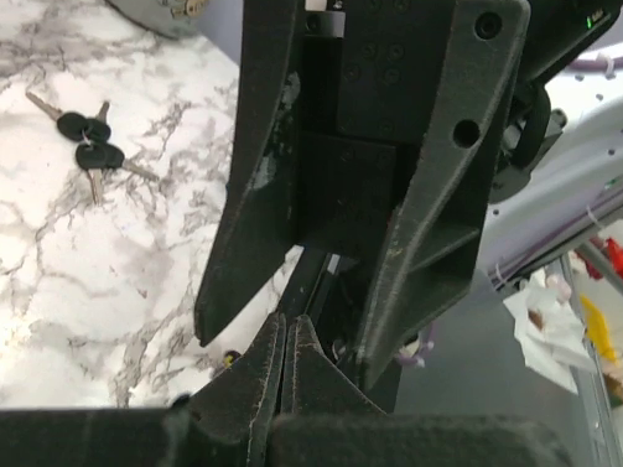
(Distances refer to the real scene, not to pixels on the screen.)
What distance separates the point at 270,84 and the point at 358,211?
60 mm

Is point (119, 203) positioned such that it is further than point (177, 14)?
No

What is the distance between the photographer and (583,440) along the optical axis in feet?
2.284

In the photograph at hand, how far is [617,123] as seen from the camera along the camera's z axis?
0.366 meters

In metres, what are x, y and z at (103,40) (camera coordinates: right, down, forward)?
(-0.232, -0.215, 0.552)

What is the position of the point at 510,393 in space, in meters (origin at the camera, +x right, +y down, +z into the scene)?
(0.272, 0.218, 0.645)

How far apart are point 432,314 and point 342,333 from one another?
35.2 centimetres

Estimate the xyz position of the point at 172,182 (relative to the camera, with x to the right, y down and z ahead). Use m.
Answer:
(-0.139, -0.050, 0.488)

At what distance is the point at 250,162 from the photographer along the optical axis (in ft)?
0.531

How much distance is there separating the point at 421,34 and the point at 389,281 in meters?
0.090

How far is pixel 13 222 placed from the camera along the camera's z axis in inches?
14.19

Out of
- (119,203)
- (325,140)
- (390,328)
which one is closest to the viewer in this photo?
(390,328)

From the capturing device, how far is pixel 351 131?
0.619 feet

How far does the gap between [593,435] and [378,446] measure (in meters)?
0.867

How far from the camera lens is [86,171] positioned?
430 millimetres

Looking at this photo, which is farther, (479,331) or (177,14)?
(479,331)

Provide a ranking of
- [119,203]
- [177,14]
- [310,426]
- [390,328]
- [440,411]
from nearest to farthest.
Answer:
1. [310,426]
2. [390,328]
3. [119,203]
4. [440,411]
5. [177,14]

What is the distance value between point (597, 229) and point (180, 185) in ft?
2.004

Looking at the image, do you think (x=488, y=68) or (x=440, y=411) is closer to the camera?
(x=488, y=68)

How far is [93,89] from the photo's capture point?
49.6 centimetres

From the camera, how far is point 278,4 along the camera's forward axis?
17.1 centimetres

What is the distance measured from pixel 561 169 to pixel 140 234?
37.4 centimetres

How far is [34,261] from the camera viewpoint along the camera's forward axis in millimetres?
352
